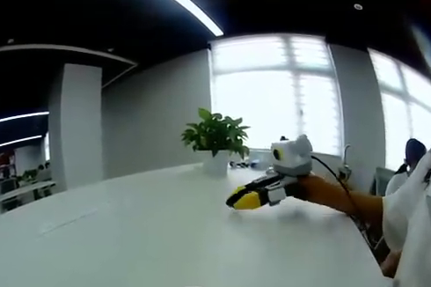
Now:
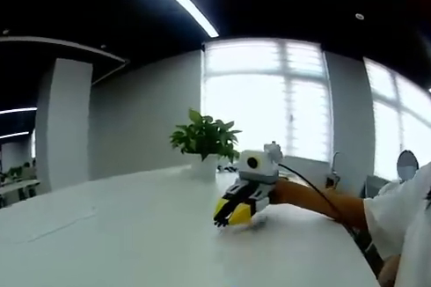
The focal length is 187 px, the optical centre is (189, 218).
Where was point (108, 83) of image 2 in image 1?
[118, 85]
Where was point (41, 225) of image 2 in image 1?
[61, 218]
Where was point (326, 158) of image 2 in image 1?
[338, 152]
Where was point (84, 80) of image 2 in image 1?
[94, 83]
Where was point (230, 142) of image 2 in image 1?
[239, 138]
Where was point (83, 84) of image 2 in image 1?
[93, 88]
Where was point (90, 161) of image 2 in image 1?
[104, 162]
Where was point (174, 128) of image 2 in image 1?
[185, 126]
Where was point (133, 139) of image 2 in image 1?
[146, 139]
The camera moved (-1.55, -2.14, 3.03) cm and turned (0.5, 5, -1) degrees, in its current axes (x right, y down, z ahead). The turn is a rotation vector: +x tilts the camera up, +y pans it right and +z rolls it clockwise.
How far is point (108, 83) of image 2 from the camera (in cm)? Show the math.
In image 1: (118, 85)
Lens distortion: too large to triangulate
Estimated depth ≈ 241.4 cm
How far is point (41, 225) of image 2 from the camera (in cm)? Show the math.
In image 1: (61, 218)
Lens distortion: too large to triangulate
Estimated depth ≈ 33.6 cm
